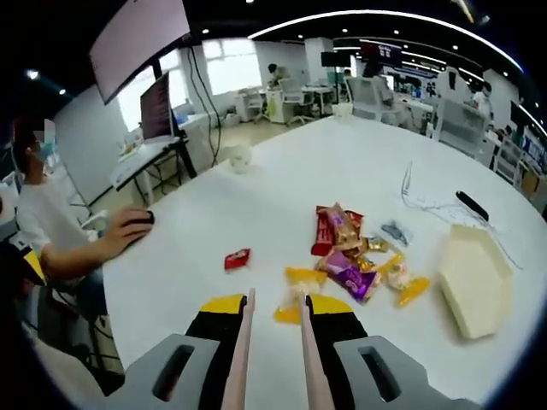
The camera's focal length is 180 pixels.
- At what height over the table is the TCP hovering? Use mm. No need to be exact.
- Roughly 89mm
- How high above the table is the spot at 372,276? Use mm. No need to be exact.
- Roughly 16mm
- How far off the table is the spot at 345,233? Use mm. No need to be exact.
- Roughly 28mm
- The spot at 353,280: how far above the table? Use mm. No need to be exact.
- Roughly 17mm
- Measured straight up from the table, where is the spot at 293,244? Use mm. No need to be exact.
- Roughly 0mm
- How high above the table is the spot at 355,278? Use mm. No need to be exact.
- Roughly 18mm
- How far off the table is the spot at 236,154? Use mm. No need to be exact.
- Roughly 52mm
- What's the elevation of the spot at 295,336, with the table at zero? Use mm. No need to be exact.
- Roughly 0mm
